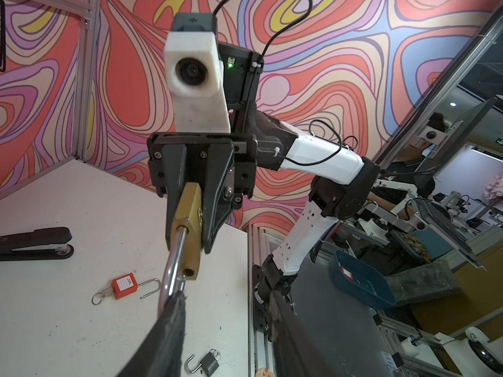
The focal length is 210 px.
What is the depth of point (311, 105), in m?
0.68
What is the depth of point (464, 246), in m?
0.56
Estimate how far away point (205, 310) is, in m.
0.54
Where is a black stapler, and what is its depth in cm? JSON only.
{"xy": [43, 244], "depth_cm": 46.0}
